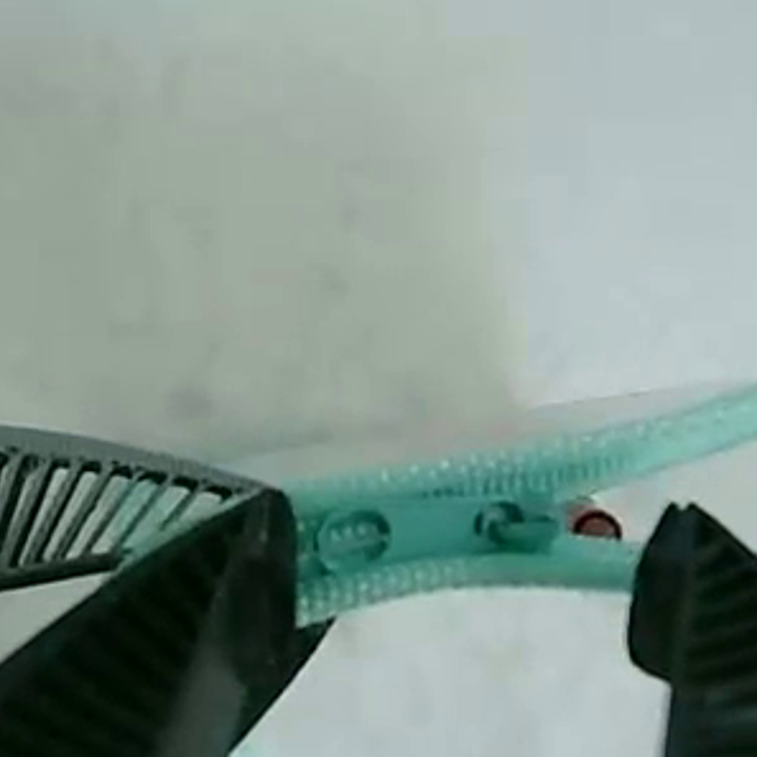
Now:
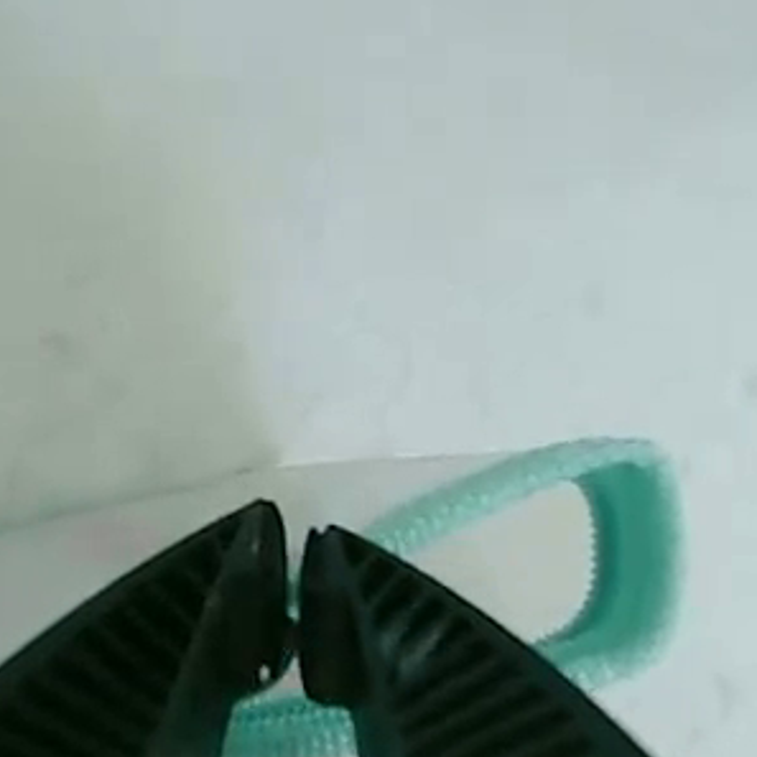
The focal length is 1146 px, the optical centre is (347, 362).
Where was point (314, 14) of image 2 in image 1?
[666, 47]
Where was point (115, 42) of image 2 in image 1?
[479, 47]
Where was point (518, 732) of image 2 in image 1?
on the gripper
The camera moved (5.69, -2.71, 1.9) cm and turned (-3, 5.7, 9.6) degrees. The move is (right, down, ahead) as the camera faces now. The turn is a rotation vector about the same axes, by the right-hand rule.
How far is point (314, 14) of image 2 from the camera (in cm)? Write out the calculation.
Same point in image 1: (666, 47)
Lens distortion: small
With the camera's turn undone = (666, 47) rotated by (3, -5.7, -9.6) degrees = (490, -51)
Disparity in x = 490 − 314 = 176 px
Pixels from centre = 490 − 347 = 143 px
Depth = (focal length × move right − pixels from centre × move ahead) / disparity = (1146 × 5.69 − 143 × 1.9) / 176 = (6520.74 − 271.7) / 176 = 6249.04 / 176 = 35.5 cm
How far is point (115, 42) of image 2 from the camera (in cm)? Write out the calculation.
Same point in image 1: (479, 47)
Lens distortion: small
With the camera's turn undone = (479, 47) rotated by (3, -5.7, -9.6) degrees = (306, -25)
Disparity in x = 306 − 115 = 191 px
Pixels from centre = 306 − 347 = -41 px
Depth = (focal length × move right − pixels from centre × move ahead) / disparity = (1146 × 5.69 − (-41) × 1.9) / 191 = (6520.74 − (-77.9)) / 191 = 6598.64 / 191 = 34.5 cm
